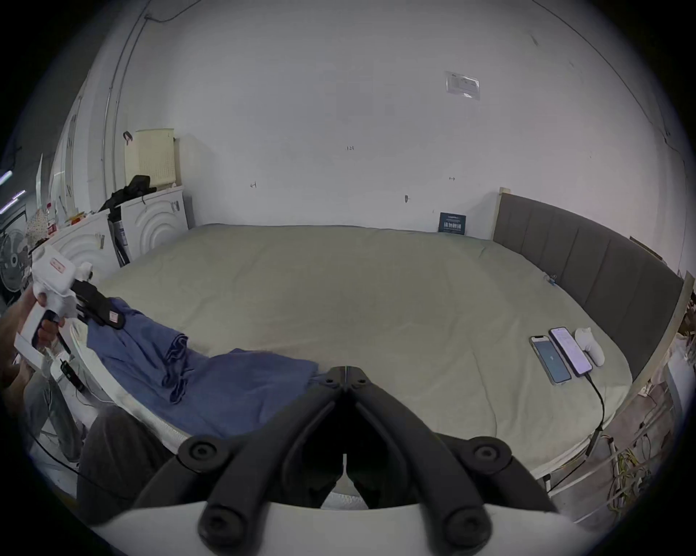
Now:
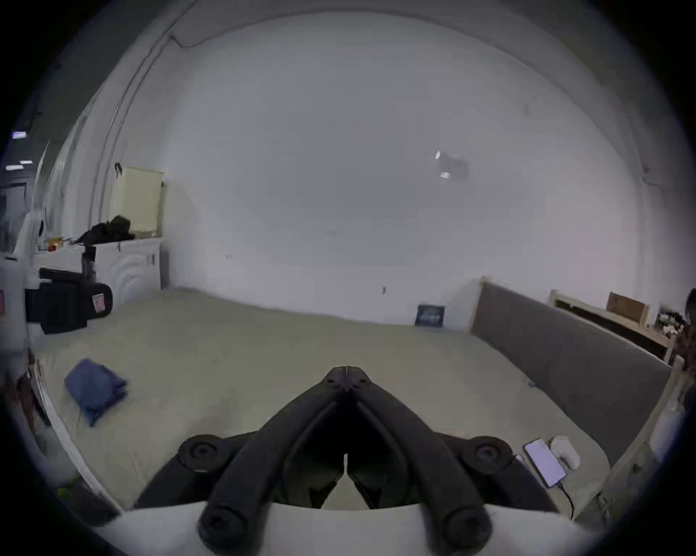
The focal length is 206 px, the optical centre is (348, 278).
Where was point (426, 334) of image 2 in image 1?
[449, 240]
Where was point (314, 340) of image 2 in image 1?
[343, 243]
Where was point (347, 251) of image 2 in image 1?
[366, 163]
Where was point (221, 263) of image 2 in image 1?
[245, 194]
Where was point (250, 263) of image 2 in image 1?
[274, 188]
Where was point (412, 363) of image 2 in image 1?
[437, 258]
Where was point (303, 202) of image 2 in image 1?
[318, 124]
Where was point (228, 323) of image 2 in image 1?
[260, 241]
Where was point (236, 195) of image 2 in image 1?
[250, 130]
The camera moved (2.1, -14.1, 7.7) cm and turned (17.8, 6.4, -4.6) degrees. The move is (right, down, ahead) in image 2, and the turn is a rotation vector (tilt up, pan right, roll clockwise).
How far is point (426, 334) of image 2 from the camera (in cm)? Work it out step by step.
In image 1: (449, 240)
Lens distortion: too large to triangulate
Estimated depth ≈ 108.1 cm
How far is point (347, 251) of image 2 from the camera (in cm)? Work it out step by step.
In image 1: (366, 163)
Lens distortion: too large to triangulate
Estimated depth ≈ 112.3 cm
